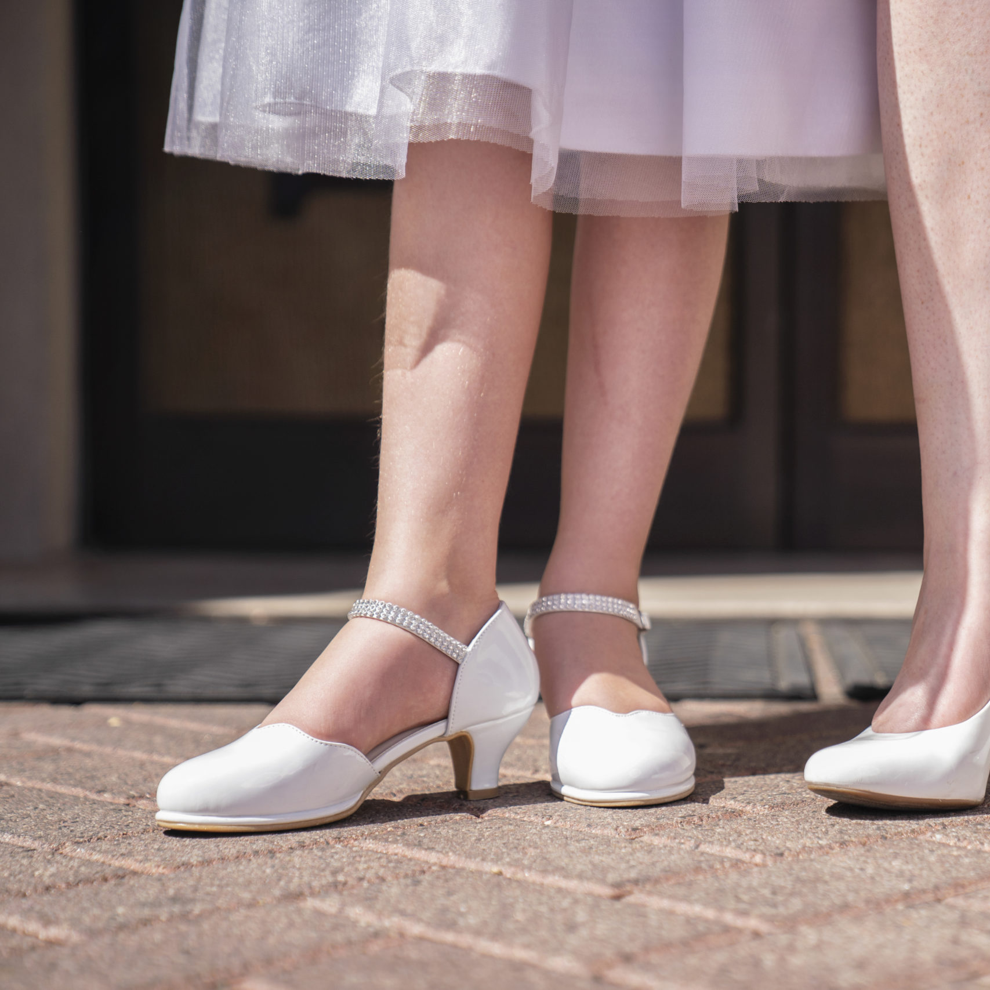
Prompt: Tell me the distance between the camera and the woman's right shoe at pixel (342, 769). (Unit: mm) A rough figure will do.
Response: 1124 mm from the camera.

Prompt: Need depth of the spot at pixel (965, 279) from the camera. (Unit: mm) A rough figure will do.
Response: The depth is 1186 mm.

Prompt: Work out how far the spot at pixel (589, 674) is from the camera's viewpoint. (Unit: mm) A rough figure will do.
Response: Depth: 1223 mm.

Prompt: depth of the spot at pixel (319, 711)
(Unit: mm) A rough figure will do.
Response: About 1129 mm.

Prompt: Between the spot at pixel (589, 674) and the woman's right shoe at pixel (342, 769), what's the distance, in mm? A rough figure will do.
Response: Looks like 170 mm.

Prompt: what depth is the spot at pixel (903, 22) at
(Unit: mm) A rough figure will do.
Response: 1187 mm.

